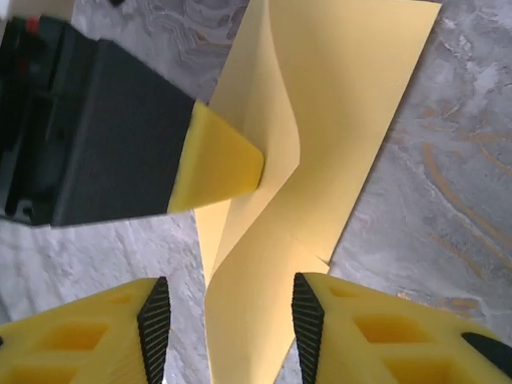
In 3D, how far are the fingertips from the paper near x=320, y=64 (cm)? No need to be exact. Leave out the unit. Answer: 11
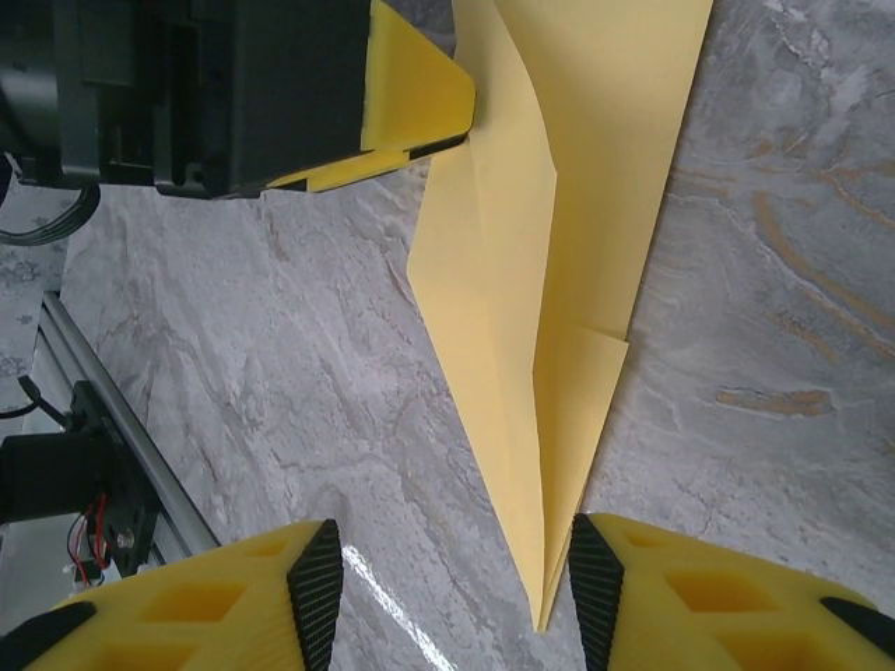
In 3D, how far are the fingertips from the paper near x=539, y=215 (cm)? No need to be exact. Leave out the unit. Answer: 10
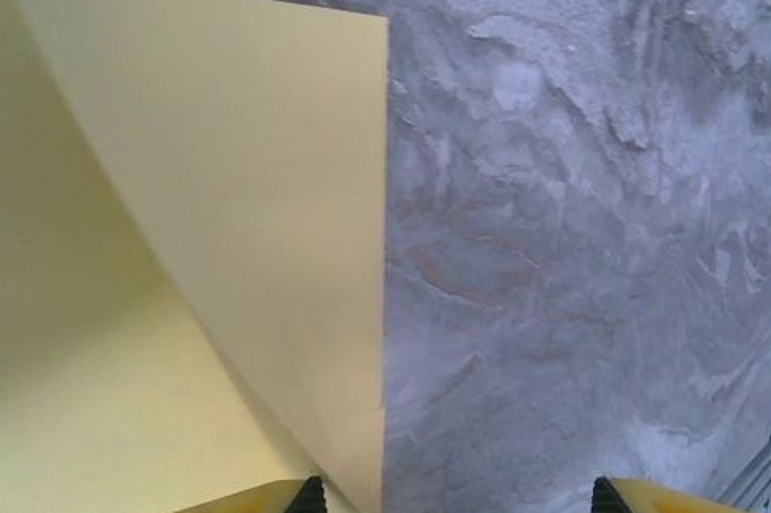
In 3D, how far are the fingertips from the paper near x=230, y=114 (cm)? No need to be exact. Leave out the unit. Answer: 9
